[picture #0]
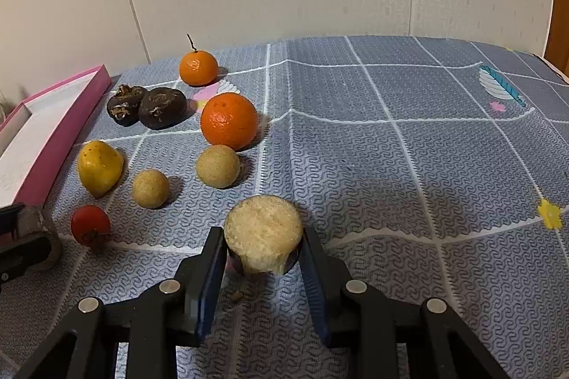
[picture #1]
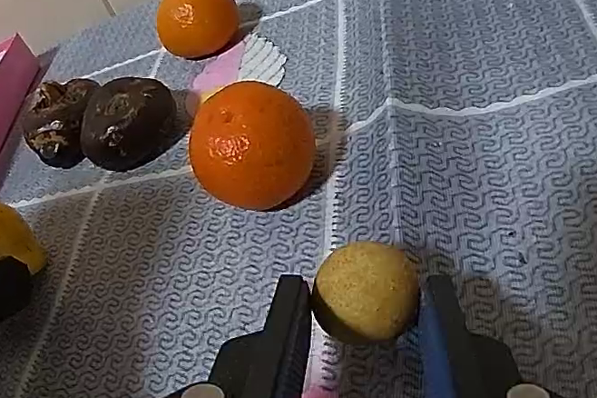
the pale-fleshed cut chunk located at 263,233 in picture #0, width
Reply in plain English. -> The pale-fleshed cut chunk located at 263,233 in picture #0: about 0.03 meters.
